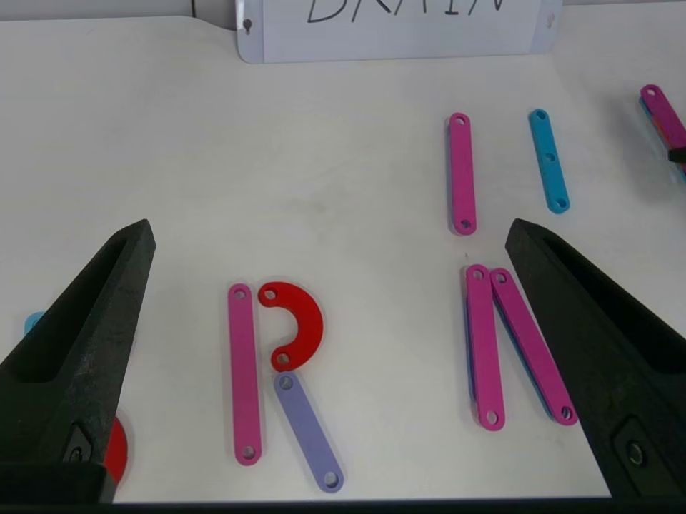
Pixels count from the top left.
Depth comparison of point (x=548, y=73) and point (x=548, y=316): the farther is point (x=548, y=73).
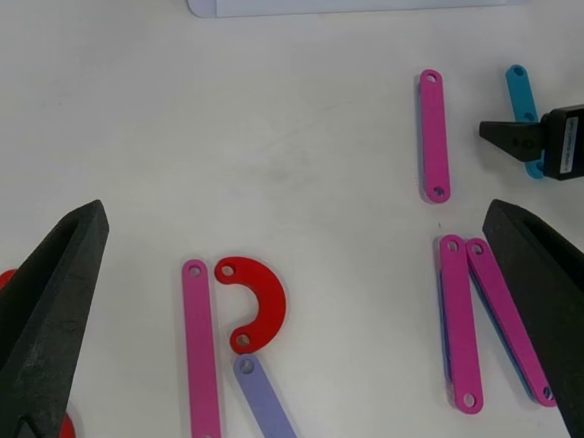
Depth comparison of point (x=96, y=10) and point (x=255, y=433): the farther is point (x=96, y=10).
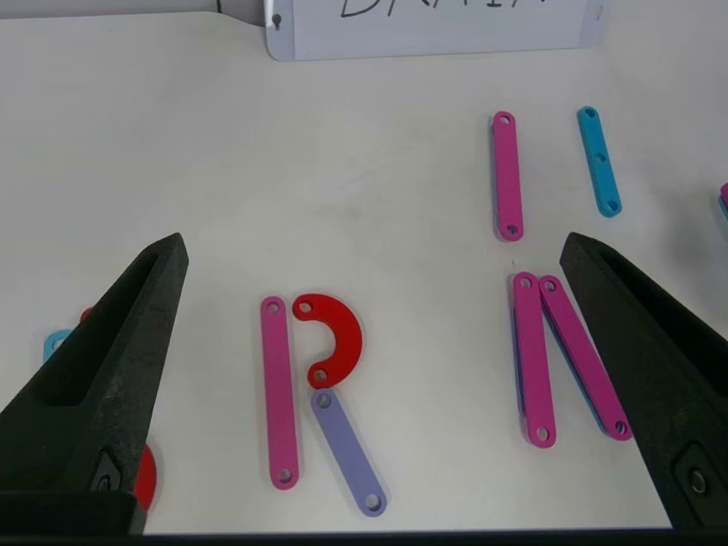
Depth comparison of point (x=459, y=86) and point (x=188, y=457): the farther is point (x=459, y=86).
